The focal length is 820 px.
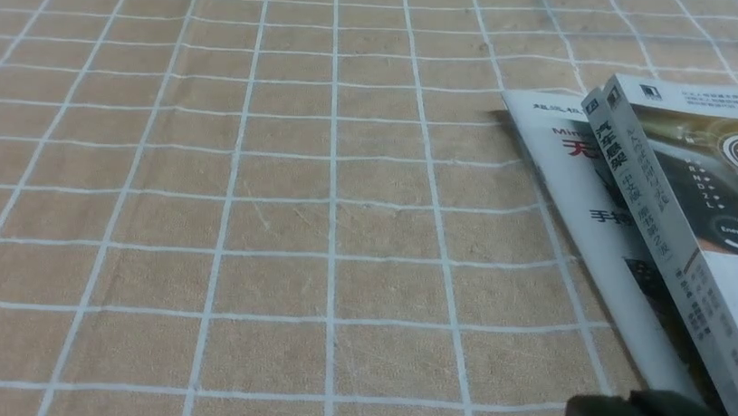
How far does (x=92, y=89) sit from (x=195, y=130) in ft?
0.261

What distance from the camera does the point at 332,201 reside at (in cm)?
41.2

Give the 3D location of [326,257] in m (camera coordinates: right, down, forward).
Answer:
(-0.020, 0.023, 0.376)

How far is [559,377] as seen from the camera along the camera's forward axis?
12.67 inches

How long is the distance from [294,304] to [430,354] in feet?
0.207

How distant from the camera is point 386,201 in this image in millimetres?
414

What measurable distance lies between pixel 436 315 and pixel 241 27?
0.309 m

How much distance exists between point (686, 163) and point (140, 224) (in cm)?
25.4

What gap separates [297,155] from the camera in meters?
0.445

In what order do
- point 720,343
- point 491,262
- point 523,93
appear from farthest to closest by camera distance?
point 523,93 → point 491,262 → point 720,343

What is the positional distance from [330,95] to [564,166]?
14.8 centimetres

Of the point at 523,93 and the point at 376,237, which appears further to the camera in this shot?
the point at 523,93

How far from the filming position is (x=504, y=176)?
1.426 feet

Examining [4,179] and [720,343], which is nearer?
[720,343]

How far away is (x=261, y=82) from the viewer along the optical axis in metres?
0.510

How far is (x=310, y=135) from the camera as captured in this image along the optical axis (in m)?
0.463

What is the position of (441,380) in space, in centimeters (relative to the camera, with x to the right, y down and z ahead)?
(2.8, 6.7, 31.8)

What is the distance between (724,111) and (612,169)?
2.56 inches

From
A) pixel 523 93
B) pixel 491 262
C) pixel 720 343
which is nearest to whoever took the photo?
pixel 720 343

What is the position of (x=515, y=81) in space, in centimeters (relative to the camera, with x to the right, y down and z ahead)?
(9.1, -7.9, 52.3)

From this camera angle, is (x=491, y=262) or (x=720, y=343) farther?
(x=491, y=262)

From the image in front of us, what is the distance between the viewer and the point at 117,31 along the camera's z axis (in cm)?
56.0

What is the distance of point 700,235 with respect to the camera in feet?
1.114
